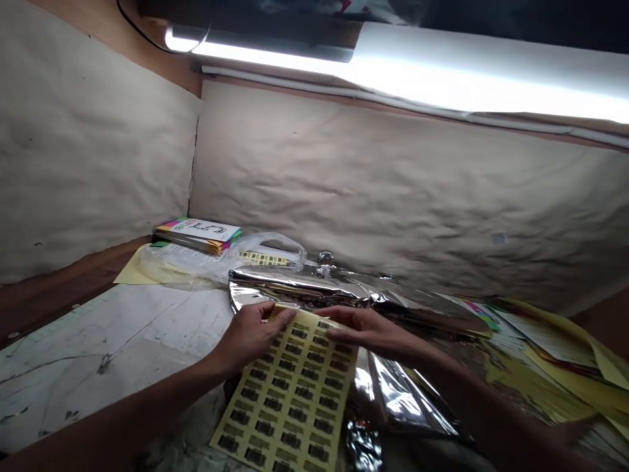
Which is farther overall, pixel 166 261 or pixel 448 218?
pixel 448 218

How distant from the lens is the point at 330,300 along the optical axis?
1.660 ft

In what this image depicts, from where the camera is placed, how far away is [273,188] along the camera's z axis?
0.572 meters

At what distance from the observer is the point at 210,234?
0.519 m

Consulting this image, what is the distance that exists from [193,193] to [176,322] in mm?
493

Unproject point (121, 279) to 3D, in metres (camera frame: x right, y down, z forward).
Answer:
(-0.401, 0.122, 0.353)

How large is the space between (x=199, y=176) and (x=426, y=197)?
62.7 cm

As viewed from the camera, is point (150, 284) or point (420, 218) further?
point (420, 218)

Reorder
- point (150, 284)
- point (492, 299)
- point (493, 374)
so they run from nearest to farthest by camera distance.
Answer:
point (150, 284) → point (493, 374) → point (492, 299)

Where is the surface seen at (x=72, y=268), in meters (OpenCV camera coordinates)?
(-0.479, 0.086, 0.316)

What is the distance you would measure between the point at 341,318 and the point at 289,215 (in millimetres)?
393

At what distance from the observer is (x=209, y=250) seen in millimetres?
519

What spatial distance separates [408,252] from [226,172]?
24.20 inches

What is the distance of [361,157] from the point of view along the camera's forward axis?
539 millimetres

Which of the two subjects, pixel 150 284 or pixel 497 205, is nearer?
pixel 150 284

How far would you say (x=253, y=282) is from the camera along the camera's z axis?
0.430 m

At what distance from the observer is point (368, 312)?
335mm

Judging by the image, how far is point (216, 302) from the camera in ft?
1.293

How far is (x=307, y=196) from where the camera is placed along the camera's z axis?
1.909 ft

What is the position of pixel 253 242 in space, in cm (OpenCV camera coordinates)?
(-18.7, 2.6, 60.2)

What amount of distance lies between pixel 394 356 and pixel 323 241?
42.6 cm

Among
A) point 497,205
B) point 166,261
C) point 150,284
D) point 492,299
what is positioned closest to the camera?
point 150,284

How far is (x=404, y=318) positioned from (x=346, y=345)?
0.261m
